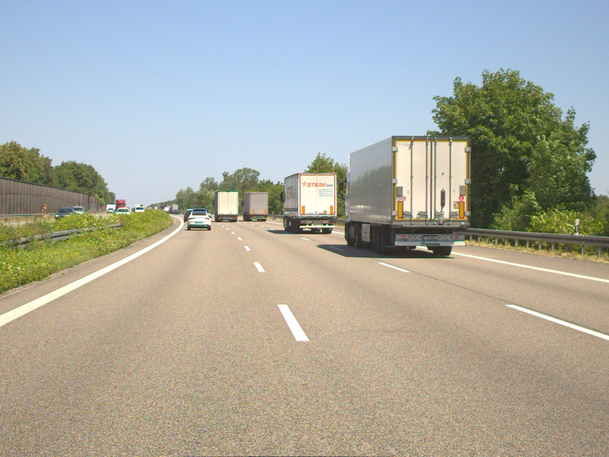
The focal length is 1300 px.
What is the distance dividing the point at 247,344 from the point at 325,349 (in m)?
0.97

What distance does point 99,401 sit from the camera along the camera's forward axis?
10.3m

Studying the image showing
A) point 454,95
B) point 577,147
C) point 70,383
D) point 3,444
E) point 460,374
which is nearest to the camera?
point 3,444

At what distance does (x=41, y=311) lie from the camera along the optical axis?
19200 millimetres

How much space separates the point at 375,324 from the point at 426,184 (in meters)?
24.6

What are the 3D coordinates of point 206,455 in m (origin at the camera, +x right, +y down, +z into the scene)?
(-0.61, 1.40, 8.10)

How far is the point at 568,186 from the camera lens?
57.9m

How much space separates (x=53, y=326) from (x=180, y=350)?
340cm

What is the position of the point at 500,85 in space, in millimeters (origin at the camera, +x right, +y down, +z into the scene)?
(10603, -7672, 70690)

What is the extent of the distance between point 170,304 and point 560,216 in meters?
38.1

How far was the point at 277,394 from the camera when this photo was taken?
1089cm

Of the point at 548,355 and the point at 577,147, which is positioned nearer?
the point at 548,355

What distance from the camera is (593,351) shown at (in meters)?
14.4

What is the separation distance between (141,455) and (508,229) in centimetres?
5012

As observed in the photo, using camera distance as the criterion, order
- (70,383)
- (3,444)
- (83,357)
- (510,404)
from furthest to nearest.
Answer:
1. (83,357)
2. (70,383)
3. (510,404)
4. (3,444)

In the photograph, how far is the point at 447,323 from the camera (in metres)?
17.6

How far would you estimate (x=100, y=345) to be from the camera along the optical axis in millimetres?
14443

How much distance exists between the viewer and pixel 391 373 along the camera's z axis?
12.2 metres

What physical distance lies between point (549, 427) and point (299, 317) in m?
9.46

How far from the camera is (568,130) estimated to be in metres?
59.4

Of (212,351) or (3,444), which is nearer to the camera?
(3,444)

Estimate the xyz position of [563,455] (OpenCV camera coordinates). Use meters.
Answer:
(1.63, 1.42, 8.24)
